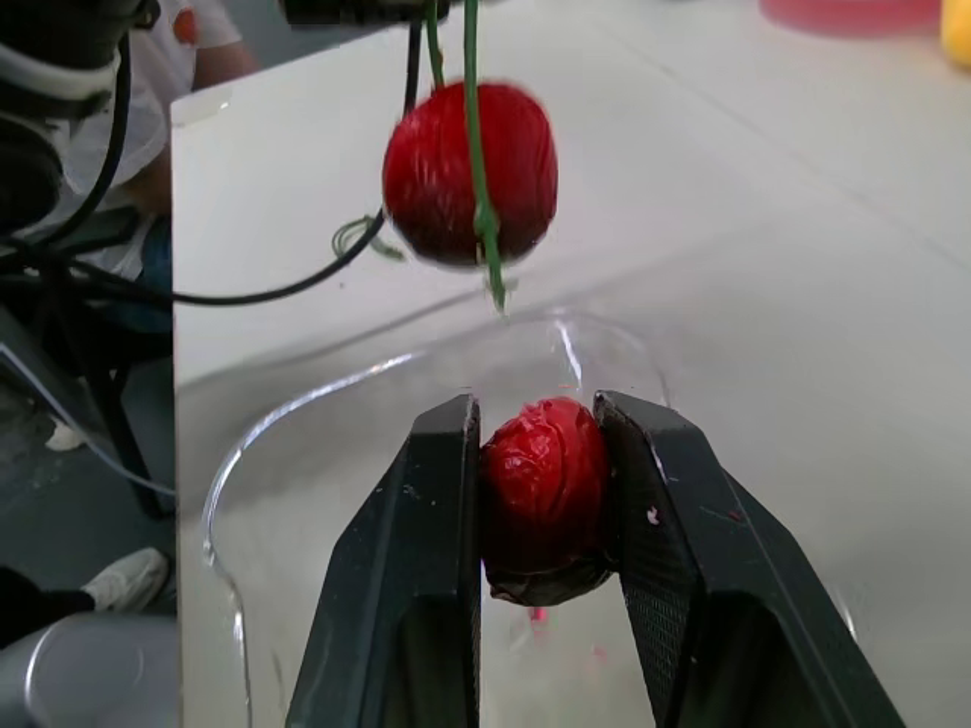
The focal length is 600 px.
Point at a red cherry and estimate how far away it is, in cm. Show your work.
Position in the image: (543, 461)
Opposite edges: (545, 401), (545, 571)
Span in pixels = 571 - 401 = 170 px
Real span ≈ 2.3 cm
Distance = focal length × real span / span in pixels = 600 × 2.3 / 170 = 8.1 cm
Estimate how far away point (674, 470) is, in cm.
6.9
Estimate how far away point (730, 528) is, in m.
0.063
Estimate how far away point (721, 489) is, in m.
0.067
